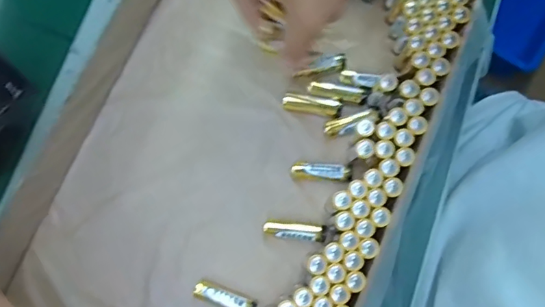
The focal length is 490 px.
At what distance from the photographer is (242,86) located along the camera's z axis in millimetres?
408

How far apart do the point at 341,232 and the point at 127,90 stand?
0.210m

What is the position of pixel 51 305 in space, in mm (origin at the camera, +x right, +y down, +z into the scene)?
(-170, 117, 375)

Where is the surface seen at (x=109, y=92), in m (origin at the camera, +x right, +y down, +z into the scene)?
(-0.137, -0.051, 0.411)

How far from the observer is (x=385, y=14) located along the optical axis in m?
0.428

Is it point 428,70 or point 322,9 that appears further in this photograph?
point 428,70

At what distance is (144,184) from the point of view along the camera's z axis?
0.387 metres

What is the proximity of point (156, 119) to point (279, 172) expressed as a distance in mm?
108

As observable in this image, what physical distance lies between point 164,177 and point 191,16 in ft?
0.465

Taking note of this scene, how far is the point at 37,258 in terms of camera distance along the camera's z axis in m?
0.384

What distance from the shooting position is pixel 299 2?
0.998ft

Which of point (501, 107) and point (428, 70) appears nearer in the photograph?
point (428, 70)

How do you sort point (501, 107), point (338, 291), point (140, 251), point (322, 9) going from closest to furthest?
point (322, 9) → point (338, 291) → point (140, 251) → point (501, 107)

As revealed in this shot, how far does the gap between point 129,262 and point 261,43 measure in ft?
0.641

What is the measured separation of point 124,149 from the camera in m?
0.390

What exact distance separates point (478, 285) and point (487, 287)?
0.013m

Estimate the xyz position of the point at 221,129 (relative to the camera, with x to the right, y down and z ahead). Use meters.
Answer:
(-0.041, -0.019, 0.398)

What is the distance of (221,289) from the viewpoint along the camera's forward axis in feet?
1.243

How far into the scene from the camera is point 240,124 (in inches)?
15.80

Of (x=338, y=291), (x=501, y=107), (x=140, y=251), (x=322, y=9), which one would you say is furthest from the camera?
(x=501, y=107)

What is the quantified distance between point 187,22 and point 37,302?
0.254 m

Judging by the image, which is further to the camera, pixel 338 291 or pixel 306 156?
pixel 306 156

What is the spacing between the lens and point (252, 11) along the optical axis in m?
0.333
